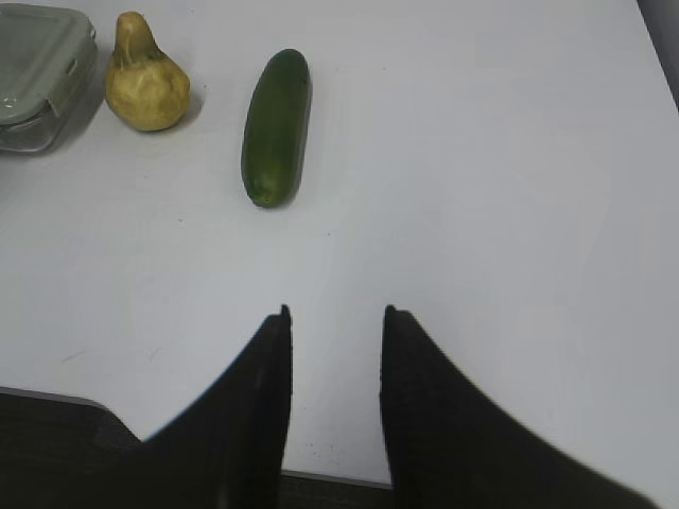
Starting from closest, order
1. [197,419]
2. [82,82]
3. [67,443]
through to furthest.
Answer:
1. [197,419]
2. [67,443]
3. [82,82]

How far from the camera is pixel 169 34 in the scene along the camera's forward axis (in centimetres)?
53.3

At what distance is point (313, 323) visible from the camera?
36.2cm

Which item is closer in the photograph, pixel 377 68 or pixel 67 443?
pixel 67 443

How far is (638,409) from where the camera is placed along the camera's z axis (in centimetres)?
33.9

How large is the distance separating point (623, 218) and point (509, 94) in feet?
0.533

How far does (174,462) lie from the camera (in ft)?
0.217

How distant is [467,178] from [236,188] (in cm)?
19.6

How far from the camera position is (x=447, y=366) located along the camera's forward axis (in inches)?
3.67

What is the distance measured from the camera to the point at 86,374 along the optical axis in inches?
13.10

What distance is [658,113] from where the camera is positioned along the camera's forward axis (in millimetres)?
503

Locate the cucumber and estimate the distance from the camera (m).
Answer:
(277,126), 0.417 m

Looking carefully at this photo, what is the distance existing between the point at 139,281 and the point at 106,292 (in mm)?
22

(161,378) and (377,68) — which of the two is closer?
(161,378)

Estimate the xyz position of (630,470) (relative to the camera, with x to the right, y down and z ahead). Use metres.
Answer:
(0.175, 0.143, 0.318)

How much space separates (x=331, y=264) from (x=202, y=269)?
0.095 metres

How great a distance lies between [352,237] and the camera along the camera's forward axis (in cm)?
40.6

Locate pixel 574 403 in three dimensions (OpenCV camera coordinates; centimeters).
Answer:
(15.0, 10.9, 33.9)
